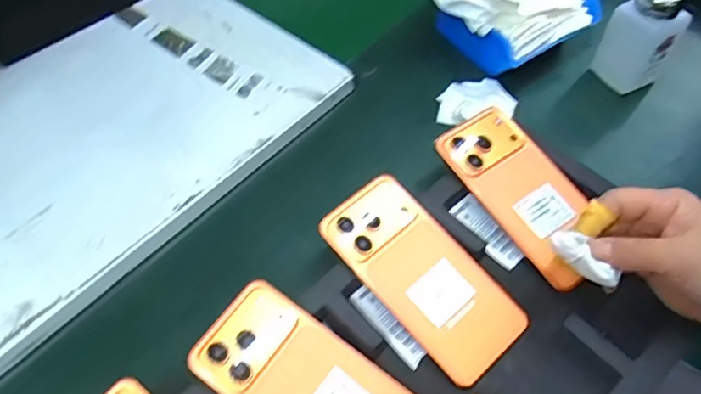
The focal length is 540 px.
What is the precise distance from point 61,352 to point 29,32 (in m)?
0.378

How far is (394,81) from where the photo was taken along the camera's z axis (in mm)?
578

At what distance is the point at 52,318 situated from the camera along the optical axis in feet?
1.378

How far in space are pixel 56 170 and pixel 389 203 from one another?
0.309 metres

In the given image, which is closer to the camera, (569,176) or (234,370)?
(234,370)

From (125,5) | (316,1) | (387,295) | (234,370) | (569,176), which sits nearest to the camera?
(234,370)

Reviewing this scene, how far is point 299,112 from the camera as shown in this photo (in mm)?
526

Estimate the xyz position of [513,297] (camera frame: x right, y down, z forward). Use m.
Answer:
(0.126, 0.078, 0.417)

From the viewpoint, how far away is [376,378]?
1.226 feet

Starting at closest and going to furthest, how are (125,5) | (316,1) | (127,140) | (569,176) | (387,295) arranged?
1. (387,295)
2. (569,176)
3. (127,140)
4. (125,5)
5. (316,1)

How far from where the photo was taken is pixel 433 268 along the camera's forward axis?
0.414 m

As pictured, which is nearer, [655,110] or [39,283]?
[39,283]

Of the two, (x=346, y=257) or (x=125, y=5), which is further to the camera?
(x=125, y=5)

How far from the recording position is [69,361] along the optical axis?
0.420m

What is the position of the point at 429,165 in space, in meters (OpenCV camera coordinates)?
(0.074, -0.030, 0.502)

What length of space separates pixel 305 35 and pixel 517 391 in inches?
53.91

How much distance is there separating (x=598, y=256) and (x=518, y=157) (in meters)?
0.122

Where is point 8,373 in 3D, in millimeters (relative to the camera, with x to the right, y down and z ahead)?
(-258, 133, 404)

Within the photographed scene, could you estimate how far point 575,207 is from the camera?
17.75 inches

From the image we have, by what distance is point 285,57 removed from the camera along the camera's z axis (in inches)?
22.48

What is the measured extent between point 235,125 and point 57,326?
0.231 meters

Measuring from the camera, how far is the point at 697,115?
0.551 m

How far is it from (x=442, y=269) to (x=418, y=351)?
64mm
